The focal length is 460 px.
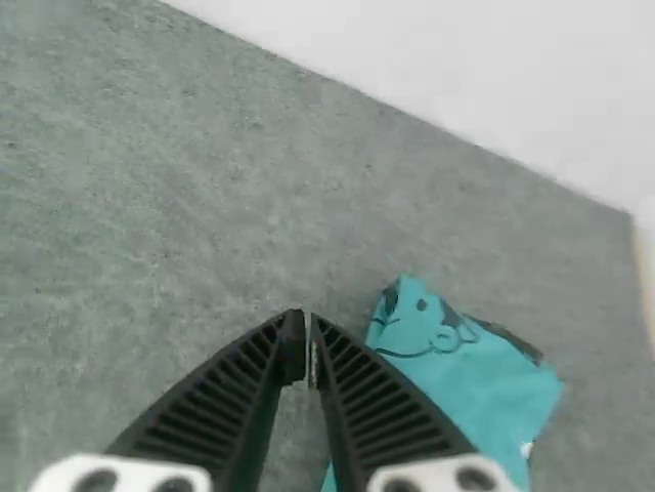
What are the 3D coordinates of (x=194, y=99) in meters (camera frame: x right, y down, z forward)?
(-0.122, -0.126, 0.397)

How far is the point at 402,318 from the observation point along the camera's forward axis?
0.339 meters

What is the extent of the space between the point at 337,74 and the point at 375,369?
0.420m

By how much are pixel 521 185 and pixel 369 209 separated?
0.202m

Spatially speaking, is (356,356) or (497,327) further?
(497,327)

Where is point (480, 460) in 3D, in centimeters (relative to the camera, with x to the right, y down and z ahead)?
(2.3, 3.5, 7.5)

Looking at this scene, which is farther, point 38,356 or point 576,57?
point 576,57

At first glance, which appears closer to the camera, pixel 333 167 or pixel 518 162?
pixel 333 167

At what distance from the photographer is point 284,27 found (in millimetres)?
444

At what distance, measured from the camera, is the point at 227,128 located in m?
0.398

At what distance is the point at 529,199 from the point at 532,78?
0.129 meters

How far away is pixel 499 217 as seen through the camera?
0.482 m

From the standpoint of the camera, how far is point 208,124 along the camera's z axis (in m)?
0.392

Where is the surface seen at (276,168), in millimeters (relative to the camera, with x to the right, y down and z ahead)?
(-53, -68, 401)

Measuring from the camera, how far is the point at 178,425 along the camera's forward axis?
8.7 cm

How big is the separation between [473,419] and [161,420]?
290 millimetres

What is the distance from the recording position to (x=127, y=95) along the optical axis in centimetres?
37.5

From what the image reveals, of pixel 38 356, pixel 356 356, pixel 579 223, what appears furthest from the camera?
pixel 579 223

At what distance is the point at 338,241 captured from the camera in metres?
0.395

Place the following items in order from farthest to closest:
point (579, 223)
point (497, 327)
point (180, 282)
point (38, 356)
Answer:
point (579, 223) → point (497, 327) → point (180, 282) → point (38, 356)

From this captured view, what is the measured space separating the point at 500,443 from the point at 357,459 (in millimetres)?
287

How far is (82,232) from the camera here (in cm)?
31.9

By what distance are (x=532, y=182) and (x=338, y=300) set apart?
292 millimetres
